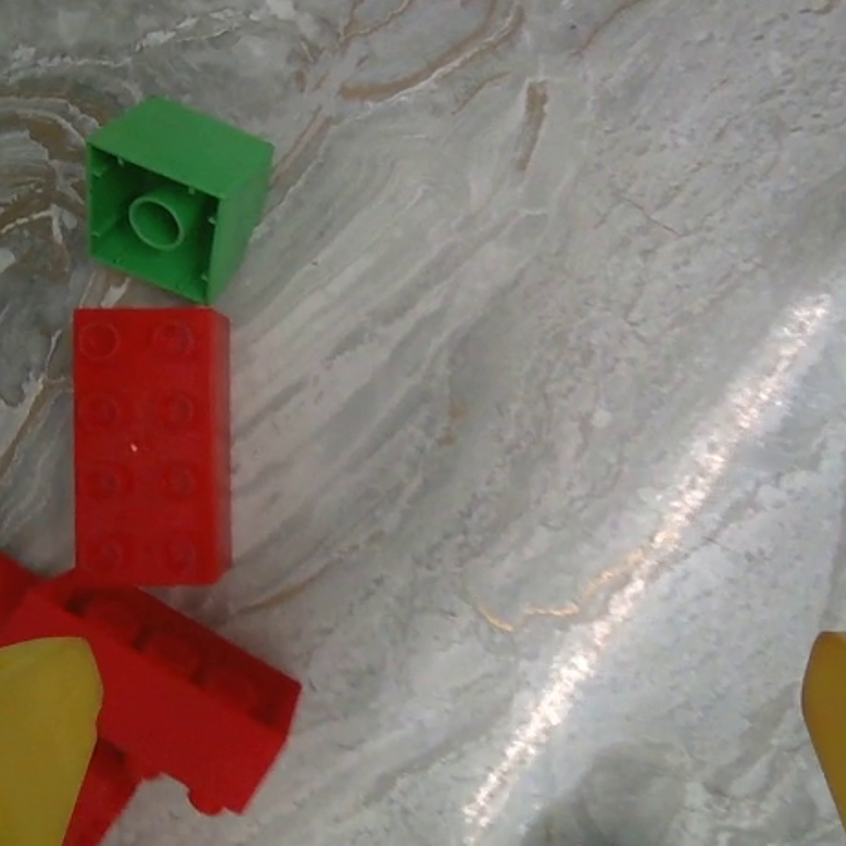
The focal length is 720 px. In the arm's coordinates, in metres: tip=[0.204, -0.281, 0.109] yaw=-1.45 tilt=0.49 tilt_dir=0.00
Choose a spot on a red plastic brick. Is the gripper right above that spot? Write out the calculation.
Red plastic brick: at (154, 517)
Going straight down, the gripper lands at: (424, 558)
Error right in the image ≈ -0.062 m
Error up in the image ≈ 0.014 m
Image right, in the arm's axes = (cos(yaw), sin(yaw)) = (cos(-1.45), sin(-1.45)) = (0.121, -0.993)
Image up, in the arm's axes = (-sin(yaw), cos(yaw)) = (0.993, 0.121)
Move = error right × image right + error up × image up = -0.062 × (0.121, -0.993) + 0.014 × (0.993, 0.121) = (0.006, 0.063) m
Target = tip + move = (0.204, -0.281) + (0.006, 0.063) = (0.210, -0.218) m
Length of the move = √(0.006² + 0.063²) = 0.063 m
Lined up (within 0.02 m)? 0.063 ≥ 0.02, so no
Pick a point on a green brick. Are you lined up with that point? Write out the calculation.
Green brick: at (178, 182)
Going straight down, the gripper lands at: (424, 558)
Error right in the image ≈ -0.057 m
Error up in the image ≈ 0.090 m
Image right, in the arm's axes = (cos(yaw), sin(yaw)) = (cos(-1.45), sin(-1.45)) = (0.121, -0.993)
Image up, in the arm's axes = (-sin(yaw), cos(yaw)) = (0.993, 0.121)
Move = error right × image right + error up × image up = -0.057 × (0.121, -0.993) + 0.090 × (0.993, 0.121) = (0.082, 0.067) m
Target = tip + move = (0.204, -0.281) + (0.082, 0.067) = (0.286, -0.214) m
Length of the move = √(0.082² + 0.067²) = 0.106 m
Lined up (within 0.02 m)? 0.106 ≥ 0.02, so no
